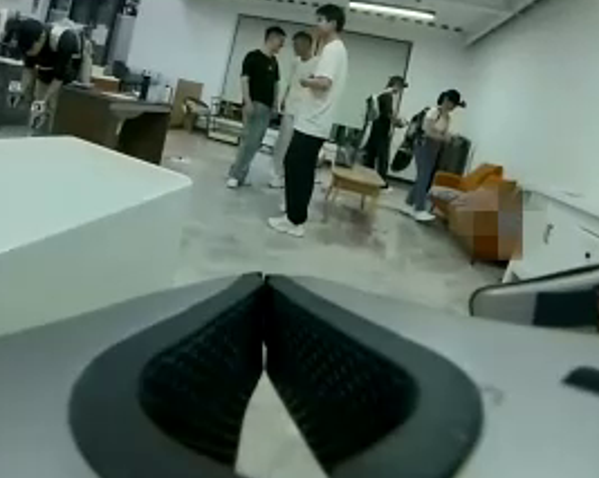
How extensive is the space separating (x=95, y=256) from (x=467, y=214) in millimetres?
2973

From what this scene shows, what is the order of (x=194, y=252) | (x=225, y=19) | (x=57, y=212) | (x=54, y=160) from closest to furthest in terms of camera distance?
1. (x=57, y=212)
2. (x=54, y=160)
3. (x=194, y=252)
4. (x=225, y=19)

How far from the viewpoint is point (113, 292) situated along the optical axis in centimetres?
100.5

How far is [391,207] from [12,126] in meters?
4.660

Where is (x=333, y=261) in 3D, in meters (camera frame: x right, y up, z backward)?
(0.229, -0.156, -2.438)

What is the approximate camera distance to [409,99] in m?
5.054

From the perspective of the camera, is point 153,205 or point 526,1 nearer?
point 153,205

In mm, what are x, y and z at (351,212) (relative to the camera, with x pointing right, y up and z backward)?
(549, 273, -3688)

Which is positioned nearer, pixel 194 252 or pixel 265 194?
pixel 194 252

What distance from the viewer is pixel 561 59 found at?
2685mm

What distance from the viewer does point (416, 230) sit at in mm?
3604

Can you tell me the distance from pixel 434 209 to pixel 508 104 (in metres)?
1.666

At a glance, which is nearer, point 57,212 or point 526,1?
point 57,212

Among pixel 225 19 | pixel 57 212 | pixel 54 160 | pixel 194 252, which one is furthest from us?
pixel 225 19

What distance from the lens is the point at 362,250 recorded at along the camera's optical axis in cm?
276.7

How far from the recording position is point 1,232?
1.906ft

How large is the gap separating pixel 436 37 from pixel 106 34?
18.042ft

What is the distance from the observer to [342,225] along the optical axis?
3211mm

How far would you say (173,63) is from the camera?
4.619m

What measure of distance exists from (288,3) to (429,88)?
8.756 feet

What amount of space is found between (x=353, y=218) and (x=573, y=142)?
2174mm

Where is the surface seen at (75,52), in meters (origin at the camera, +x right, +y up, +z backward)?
(-1.602, 1.208, -1.824)

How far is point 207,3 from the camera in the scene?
165.78 inches
